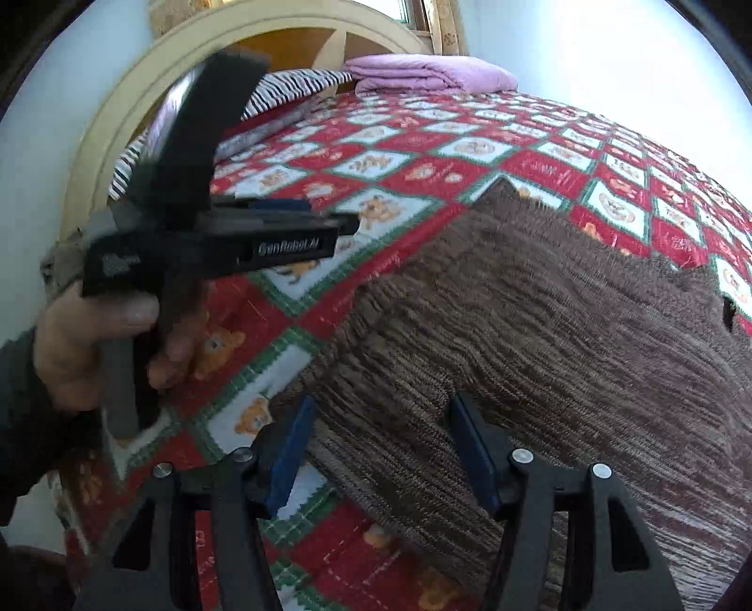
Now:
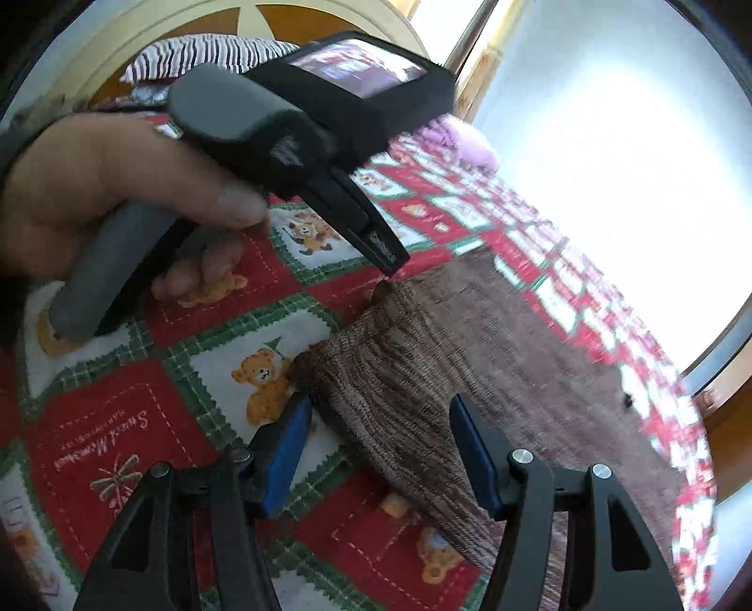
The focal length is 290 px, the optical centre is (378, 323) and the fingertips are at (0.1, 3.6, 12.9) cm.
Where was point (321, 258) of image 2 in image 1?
[308, 280]
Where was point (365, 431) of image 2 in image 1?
[338, 462]
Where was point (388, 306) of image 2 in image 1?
[365, 310]
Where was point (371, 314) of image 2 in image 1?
[346, 326]
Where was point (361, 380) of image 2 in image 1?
[333, 408]
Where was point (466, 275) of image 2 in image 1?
[478, 224]
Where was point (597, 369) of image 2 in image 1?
[678, 284]
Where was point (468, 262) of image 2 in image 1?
[476, 209]
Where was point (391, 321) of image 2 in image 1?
[370, 326]
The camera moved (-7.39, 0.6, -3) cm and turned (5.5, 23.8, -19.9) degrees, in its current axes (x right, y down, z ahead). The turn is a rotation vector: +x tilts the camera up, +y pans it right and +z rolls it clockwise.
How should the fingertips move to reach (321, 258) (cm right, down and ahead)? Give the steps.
In image 1: (308, 280)
Lens distortion: small
Corrected for the turn = (308, 280) rotated by (-5.5, -23.8, 19.9) degrees = (182, 253)
Shift in x = 182 - 321 = -139 px
Pixels from centre = 182 - 378 = -196 px
Depth = (focal length * move right - pixels from centre * move ahead) / shift = (290 * (-7.39) - (-196) * (-3)) / (-139) = (-2143.1 - 588) / (-139) = -2731.1 / (-139) = 19.6 cm
Right of the camera ≈ -4.0 cm
Down from the camera ≈ -4.6 cm
Offset = (right, down, depth) - fingertips = (-4.0, -4.6, 19.6) - (0.1, 3.6, 12.9) = (-4.1, -8.2, 6.7) cm
Between the fingers? no
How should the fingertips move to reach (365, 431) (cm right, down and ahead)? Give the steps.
In image 1: (338, 462)
Lens distortion: small
Corrected for the turn = (338, 462) rotated by (-5.5, -23.8, 19.9) degrees = (126, 479)
Shift in x = 126 - 365 = -239 px
Pixels from centre = 126 - 378 = -252 px
Depth = (focal length * move right - pixels from centre * move ahead) / shift = (290 * (-7.39) - (-252) * (-3)) / (-239) = (-2143.1 - 756) / (-239) = -2899.1 / (-239) = 12.1 cm
Right of the camera ≈ -0.5 cm
Down from the camera ≈ 4.7 cm
Offset = (right, down, depth) - fingertips = (-0.5, 4.7, 12.1) - (0.1, 3.6, 12.9) = (-0.6, 1.1, -0.8) cm
Between the fingers? yes
